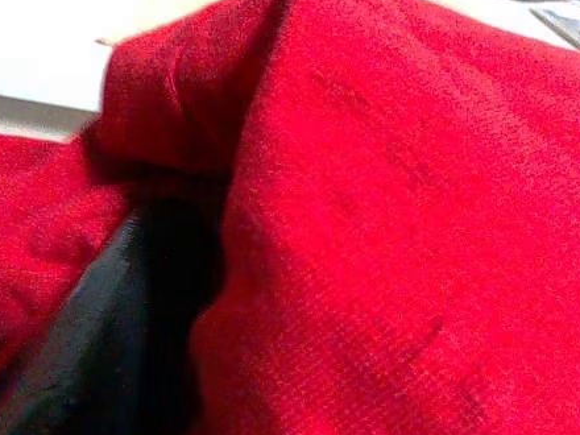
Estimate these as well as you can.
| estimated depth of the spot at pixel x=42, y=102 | 33.8 cm |
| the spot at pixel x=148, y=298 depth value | 6.8 cm |
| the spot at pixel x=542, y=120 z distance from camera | 6.2 cm |
